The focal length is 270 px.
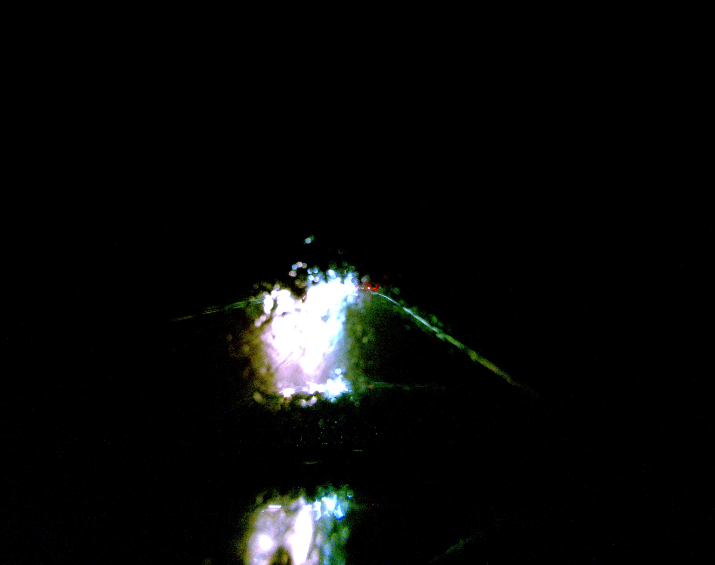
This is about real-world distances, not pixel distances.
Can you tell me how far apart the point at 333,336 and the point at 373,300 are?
17.6 m

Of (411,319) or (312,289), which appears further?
(312,289)

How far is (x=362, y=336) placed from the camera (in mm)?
7478

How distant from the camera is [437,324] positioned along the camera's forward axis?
8674mm

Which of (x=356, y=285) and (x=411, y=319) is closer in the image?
(x=411, y=319)

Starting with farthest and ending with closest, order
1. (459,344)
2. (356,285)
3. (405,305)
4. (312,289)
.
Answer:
(356,285), (405,305), (312,289), (459,344)

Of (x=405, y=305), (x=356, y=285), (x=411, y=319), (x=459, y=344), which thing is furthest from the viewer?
(x=356, y=285)

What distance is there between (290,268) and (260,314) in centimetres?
2911

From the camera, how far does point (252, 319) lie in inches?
473

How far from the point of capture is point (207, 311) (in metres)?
10.1

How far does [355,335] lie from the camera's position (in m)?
7.88

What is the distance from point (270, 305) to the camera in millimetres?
17543

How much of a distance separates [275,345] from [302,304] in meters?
7.73

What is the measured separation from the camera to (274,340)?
746cm

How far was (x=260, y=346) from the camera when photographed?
22.4 feet

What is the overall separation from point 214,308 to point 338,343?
636 cm

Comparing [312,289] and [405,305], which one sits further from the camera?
[405,305]

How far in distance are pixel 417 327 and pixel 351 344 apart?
11.0 ft

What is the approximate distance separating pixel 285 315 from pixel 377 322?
19.6ft

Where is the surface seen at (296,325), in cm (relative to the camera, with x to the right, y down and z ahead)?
(-350, 235, 1417)

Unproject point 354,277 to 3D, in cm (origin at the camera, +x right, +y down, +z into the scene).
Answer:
(-73, -27, 2518)

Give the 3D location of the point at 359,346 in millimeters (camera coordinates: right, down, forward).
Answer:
(-80, 1605, 6640)

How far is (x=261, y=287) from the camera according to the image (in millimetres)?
13791
